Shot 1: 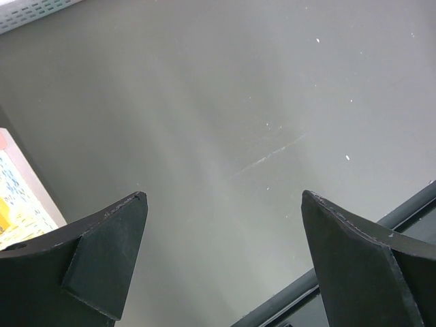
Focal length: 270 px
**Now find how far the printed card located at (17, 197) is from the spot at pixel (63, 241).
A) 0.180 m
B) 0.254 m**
B

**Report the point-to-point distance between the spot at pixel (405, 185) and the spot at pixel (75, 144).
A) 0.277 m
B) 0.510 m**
B

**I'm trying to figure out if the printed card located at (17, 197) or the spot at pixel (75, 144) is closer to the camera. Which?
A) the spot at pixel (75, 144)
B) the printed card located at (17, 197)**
B

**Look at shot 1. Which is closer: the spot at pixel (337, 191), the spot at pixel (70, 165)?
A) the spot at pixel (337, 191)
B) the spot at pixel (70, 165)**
B

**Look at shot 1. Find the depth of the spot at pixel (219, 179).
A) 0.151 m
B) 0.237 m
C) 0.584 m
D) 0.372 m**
D

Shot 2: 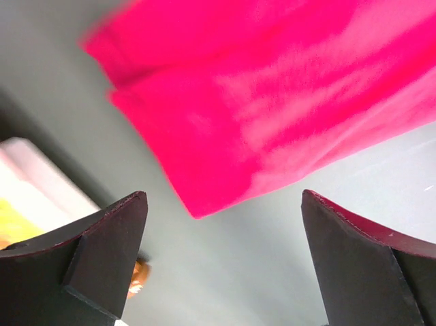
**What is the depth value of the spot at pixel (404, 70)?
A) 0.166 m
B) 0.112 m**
A

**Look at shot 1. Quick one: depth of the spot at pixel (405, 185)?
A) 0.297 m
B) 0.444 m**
B

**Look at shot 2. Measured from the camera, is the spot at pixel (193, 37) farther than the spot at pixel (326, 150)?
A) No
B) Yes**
A

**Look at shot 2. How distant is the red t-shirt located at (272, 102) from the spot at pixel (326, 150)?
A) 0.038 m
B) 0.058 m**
B

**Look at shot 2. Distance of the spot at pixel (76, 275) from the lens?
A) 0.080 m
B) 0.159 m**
A

